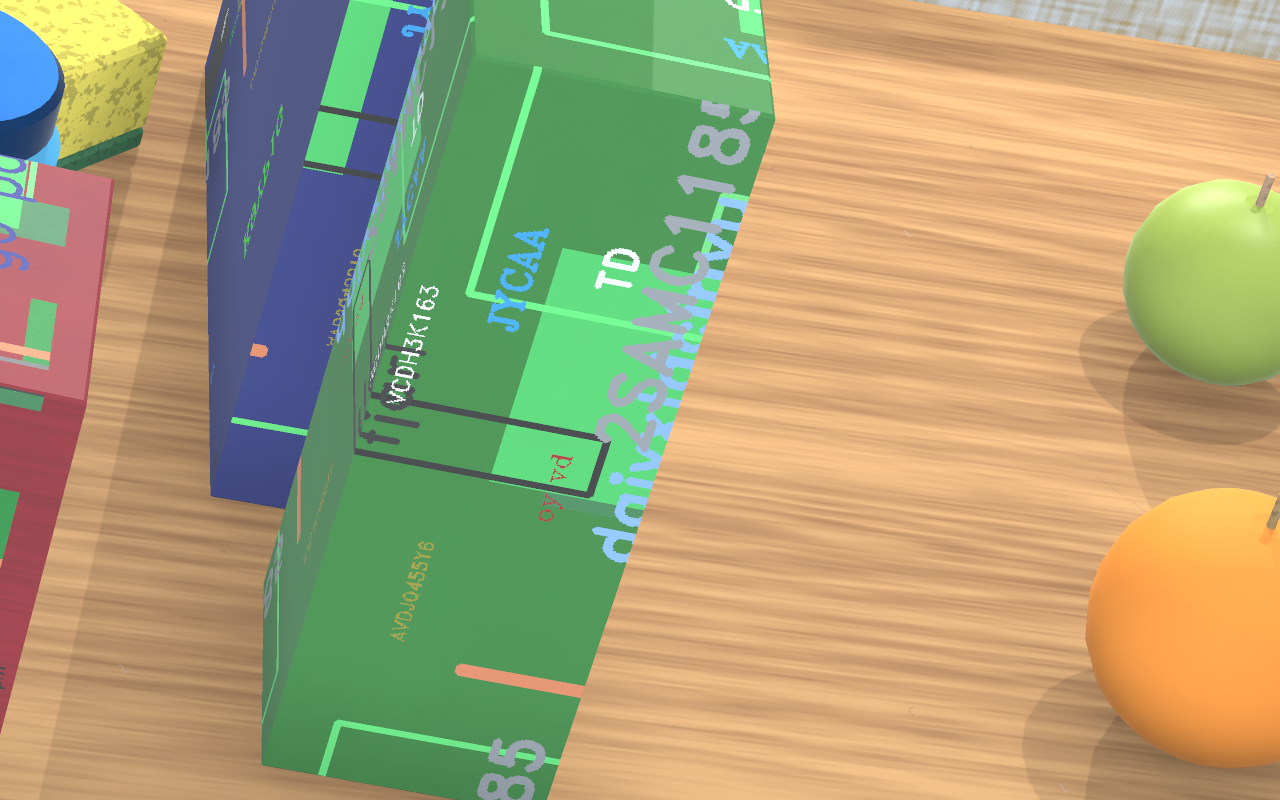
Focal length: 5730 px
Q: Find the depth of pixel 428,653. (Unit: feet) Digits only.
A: 4.5
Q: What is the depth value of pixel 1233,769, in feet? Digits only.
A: 4.9
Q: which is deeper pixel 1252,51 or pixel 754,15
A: pixel 1252,51
